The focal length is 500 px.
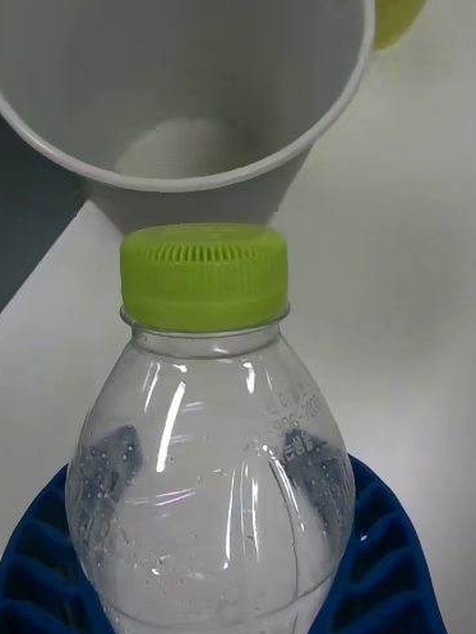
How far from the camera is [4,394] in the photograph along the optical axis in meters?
0.429

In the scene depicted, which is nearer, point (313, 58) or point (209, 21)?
point (313, 58)

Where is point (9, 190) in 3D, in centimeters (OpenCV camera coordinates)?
(-20.8, -11.5, 44.1)

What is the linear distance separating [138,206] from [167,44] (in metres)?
0.207

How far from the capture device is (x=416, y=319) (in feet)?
1.516

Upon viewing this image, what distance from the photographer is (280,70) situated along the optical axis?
0.378 metres

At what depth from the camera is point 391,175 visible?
489mm

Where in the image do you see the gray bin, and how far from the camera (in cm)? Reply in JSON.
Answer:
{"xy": [179, 50], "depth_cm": 40.3}

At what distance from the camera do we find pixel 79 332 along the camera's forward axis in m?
0.443

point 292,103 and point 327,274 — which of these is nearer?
point 292,103

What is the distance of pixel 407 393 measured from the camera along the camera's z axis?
1.470 ft

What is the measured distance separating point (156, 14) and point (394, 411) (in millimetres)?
376

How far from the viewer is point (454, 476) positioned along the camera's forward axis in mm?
436

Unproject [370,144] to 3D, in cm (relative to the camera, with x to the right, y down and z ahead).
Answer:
(13.1, -17.1, 49.4)

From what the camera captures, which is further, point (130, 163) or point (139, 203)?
point (130, 163)

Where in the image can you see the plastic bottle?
[213,484]

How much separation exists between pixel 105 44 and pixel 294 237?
228 mm

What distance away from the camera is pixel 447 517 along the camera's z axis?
1.408ft

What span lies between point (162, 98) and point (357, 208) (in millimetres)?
211
